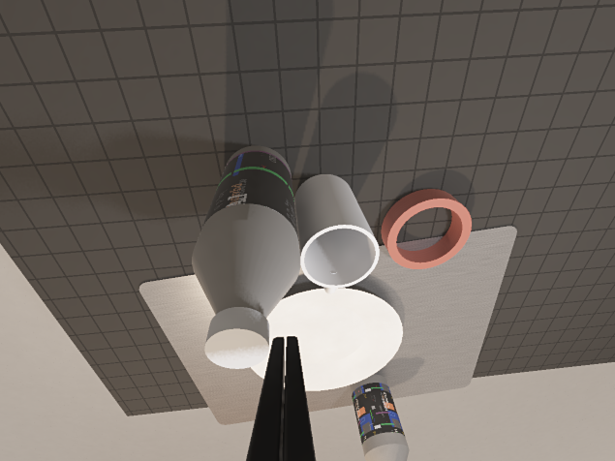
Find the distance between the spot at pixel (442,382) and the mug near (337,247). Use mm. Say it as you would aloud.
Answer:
Four hundred twenty-four millimetres.
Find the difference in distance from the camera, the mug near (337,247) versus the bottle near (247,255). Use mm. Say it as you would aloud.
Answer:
One hundred forty-seven millimetres.
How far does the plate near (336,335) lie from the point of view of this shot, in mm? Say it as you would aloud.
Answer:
Four hundred fifty-four millimetres.
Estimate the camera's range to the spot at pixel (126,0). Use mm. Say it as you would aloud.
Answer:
Two hundred twenty-eight millimetres.
